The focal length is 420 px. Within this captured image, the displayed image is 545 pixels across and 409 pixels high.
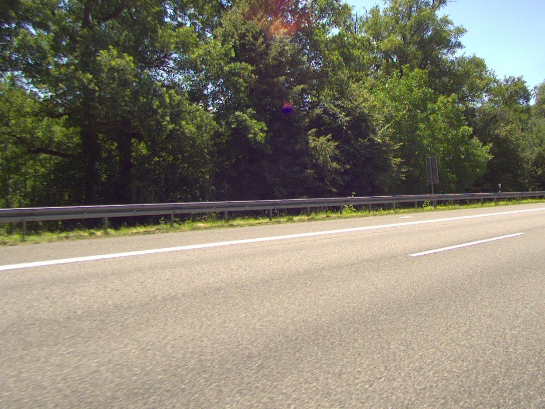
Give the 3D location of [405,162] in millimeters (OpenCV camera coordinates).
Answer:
(11004, -3326, 34339)

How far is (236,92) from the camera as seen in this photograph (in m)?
22.6

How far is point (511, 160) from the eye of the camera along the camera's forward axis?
43.7m

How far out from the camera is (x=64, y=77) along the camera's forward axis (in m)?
16.7

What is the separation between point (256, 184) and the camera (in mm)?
24547

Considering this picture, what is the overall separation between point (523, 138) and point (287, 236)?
50.3 metres

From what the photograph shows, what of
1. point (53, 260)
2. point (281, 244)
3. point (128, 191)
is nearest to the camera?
point (53, 260)

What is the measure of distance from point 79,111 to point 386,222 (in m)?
14.8

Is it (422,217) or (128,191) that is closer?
(422,217)

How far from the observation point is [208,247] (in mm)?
9480

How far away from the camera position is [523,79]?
67807 millimetres

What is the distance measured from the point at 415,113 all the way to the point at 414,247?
83.7ft

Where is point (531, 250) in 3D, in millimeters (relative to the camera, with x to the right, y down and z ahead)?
(5583, 953, 8964)

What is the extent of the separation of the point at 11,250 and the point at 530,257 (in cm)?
1041

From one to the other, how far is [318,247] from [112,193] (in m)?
18.6

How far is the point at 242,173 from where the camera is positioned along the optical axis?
86.1ft

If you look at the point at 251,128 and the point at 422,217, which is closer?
the point at 422,217

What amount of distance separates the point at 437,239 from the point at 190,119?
13.3 m

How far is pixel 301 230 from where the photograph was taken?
12561 millimetres

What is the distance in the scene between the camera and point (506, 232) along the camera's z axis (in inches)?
467

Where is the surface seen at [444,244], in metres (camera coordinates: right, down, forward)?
(4.01, 0.90, 9.75)

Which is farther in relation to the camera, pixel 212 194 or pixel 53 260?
pixel 212 194

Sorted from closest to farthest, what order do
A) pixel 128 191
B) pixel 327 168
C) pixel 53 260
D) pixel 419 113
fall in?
1. pixel 53 260
2. pixel 128 191
3. pixel 327 168
4. pixel 419 113
